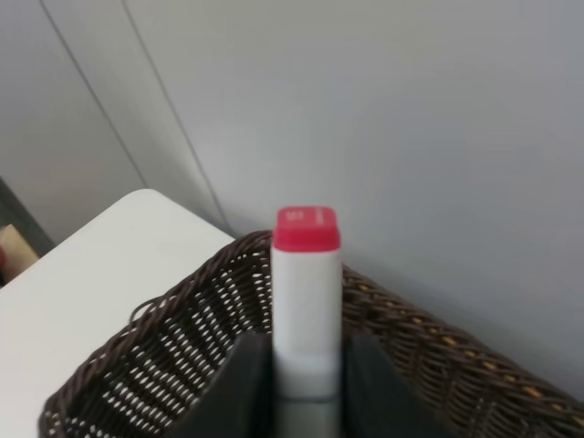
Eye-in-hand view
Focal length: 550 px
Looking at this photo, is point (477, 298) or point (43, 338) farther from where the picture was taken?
Point (43, 338)
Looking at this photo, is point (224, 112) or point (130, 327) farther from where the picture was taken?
Point (224, 112)
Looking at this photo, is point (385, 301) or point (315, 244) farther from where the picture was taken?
Point (385, 301)
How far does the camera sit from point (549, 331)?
Around 29.4 centimeters
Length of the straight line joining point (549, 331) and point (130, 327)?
Around 24.0 centimeters
